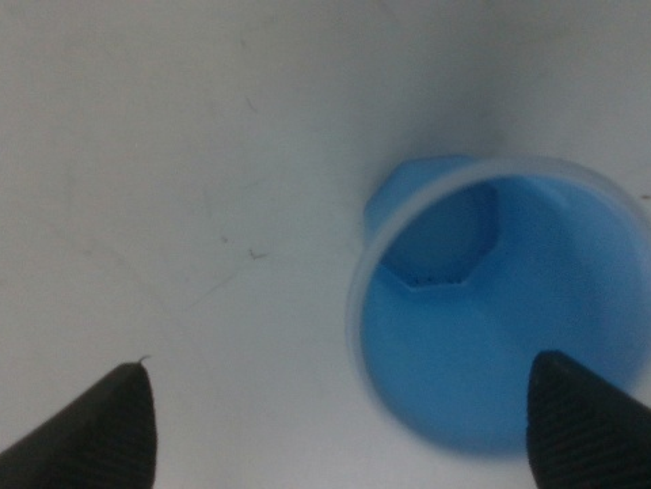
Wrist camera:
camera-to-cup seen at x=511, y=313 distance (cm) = 20.0
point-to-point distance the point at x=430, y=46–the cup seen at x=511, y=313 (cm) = 8.8
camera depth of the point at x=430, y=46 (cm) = 18.7
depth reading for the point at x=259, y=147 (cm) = 19.5
